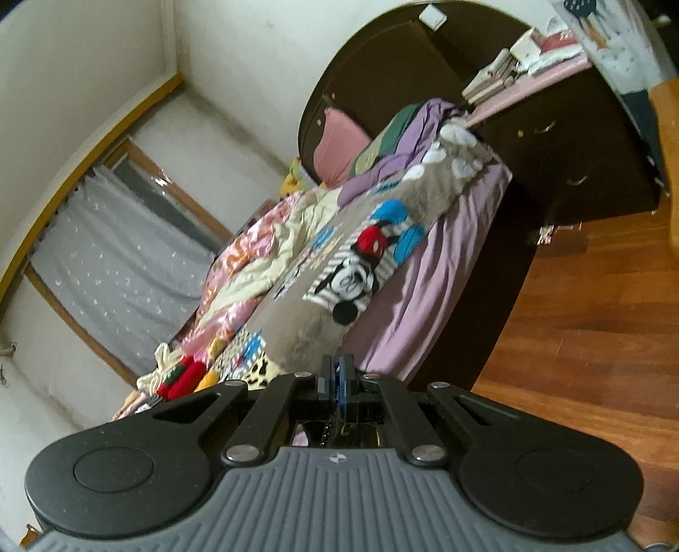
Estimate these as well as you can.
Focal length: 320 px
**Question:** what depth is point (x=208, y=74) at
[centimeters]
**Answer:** Somewhere near 195.9cm.

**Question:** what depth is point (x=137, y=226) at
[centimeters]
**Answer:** Somewhere near 213.1cm.

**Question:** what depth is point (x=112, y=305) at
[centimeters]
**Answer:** Somewhere near 207.0cm.

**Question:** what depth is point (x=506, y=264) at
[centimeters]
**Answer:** Somewhere near 89.1cm.

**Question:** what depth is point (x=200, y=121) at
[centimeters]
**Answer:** Somewhere near 238.5cm.

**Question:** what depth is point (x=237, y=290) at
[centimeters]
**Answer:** Somewhere near 150.8cm.

